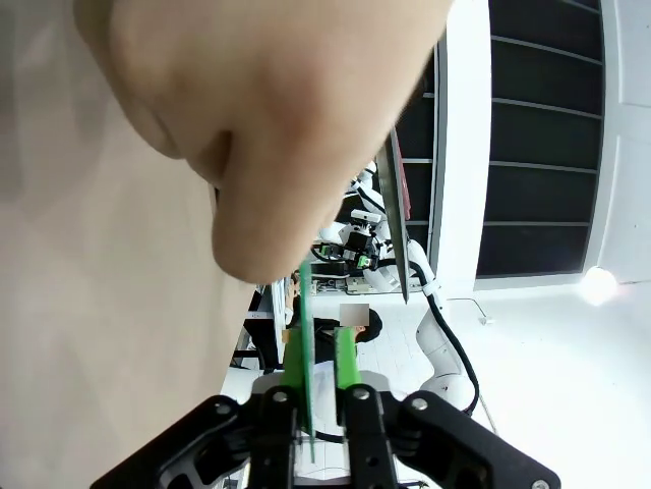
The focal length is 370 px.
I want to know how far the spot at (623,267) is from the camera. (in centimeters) I'd say 417.8 cm.
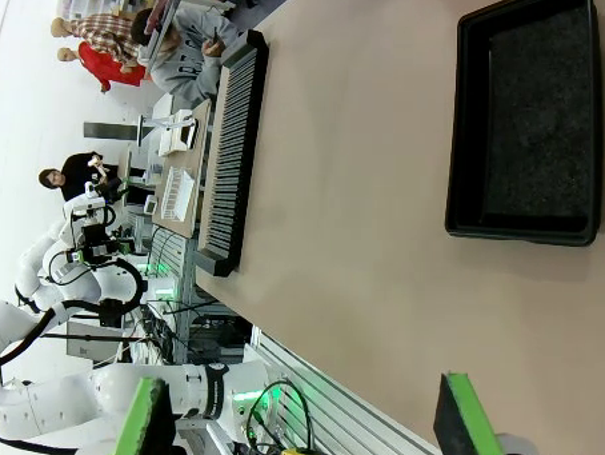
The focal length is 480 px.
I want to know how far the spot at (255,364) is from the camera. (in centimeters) I'd say 107.3 cm.
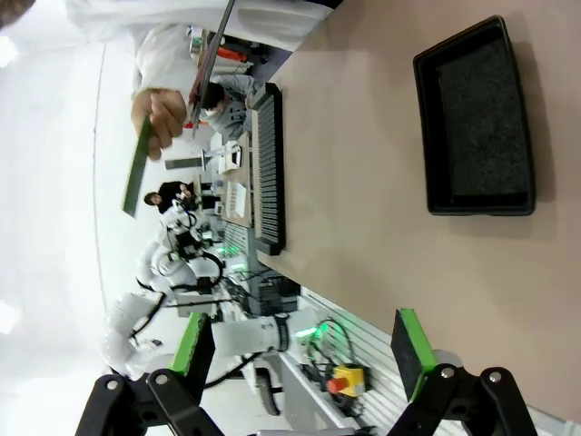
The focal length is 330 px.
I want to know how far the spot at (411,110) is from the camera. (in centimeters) I'd say 40.1 cm.
